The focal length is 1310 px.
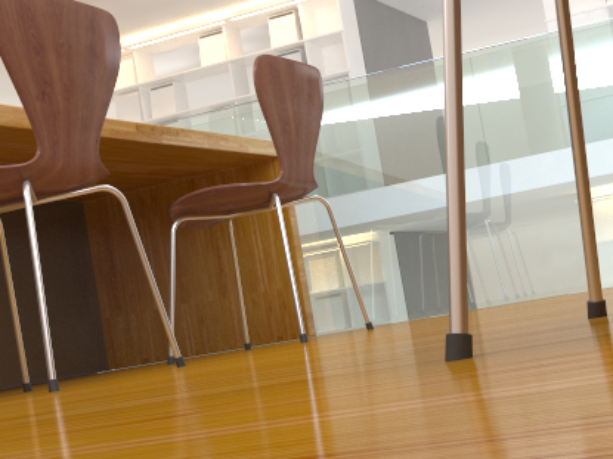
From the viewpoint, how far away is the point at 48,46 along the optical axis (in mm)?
2297

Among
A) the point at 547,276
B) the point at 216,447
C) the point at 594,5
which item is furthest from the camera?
the point at 594,5

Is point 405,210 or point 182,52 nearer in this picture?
point 405,210

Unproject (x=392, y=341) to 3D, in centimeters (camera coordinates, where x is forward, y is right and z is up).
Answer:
(161, 11, -14)

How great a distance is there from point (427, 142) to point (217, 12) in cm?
731

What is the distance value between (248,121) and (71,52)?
1.82 metres

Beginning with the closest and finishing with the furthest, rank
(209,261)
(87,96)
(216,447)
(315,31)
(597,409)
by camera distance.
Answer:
(597,409) < (216,447) < (87,96) < (209,261) < (315,31)

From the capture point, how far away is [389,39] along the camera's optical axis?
458 inches

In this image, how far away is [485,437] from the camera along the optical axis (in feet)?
1.12

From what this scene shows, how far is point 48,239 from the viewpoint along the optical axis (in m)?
4.08

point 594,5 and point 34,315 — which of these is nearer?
point 34,315

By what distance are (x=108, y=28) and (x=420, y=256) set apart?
1702 mm

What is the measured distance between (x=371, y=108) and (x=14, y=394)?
1.79 meters

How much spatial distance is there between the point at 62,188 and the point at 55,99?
18 cm

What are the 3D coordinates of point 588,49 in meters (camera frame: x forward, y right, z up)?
(3.80, 0.82, 0.52)

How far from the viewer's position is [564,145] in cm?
382

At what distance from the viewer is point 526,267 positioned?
385cm

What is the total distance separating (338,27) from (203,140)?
7.59 meters

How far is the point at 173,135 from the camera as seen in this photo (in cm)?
343

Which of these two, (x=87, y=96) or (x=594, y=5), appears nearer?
(x=87, y=96)

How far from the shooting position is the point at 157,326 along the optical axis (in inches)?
165

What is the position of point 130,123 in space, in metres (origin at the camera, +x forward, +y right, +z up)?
(3.25, -0.43, 0.26)

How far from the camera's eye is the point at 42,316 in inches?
84.9
